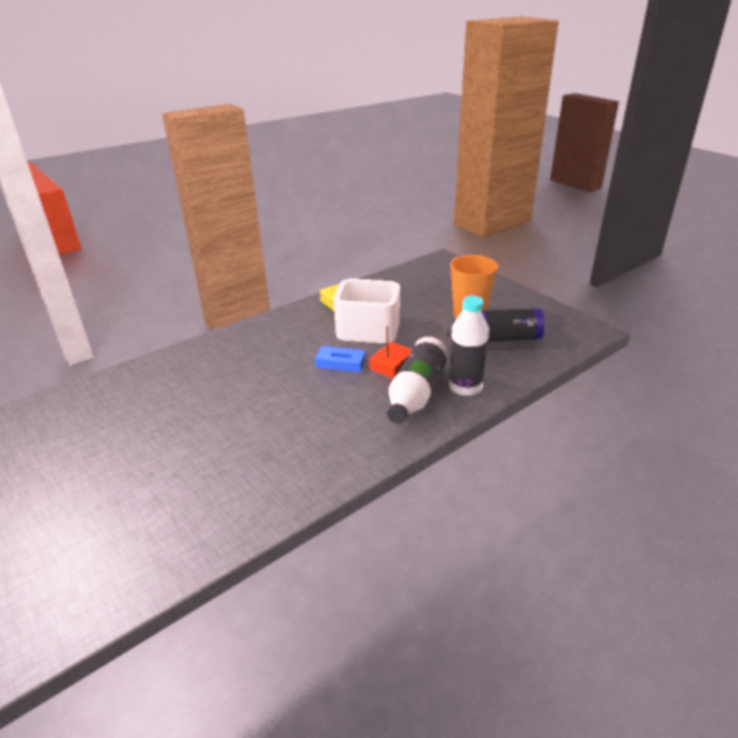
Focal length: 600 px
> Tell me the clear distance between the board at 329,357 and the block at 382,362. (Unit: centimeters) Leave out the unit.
1.5
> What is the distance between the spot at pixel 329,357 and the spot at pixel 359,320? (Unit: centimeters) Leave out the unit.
10.0
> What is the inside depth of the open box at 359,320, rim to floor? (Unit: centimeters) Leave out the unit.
7.1
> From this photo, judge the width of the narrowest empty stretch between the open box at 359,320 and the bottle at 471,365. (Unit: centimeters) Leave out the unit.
15.9
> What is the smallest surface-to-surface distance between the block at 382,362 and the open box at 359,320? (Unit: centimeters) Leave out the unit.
3.4
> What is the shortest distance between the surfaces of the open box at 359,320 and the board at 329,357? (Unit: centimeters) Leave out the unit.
5.6
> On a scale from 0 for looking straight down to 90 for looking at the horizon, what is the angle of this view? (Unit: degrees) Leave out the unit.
55
